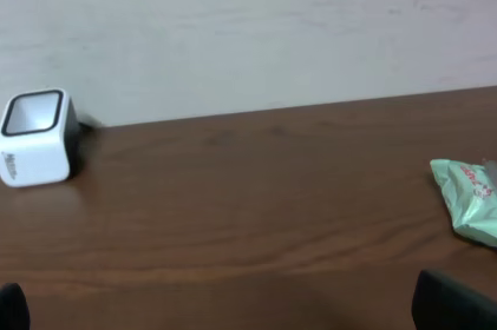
so is the green packet at (478, 187) left of the tool tip or what
Answer yes or no. No.
What's the depth to the green packet at (478, 187) (cm)? 33.6 centimeters.
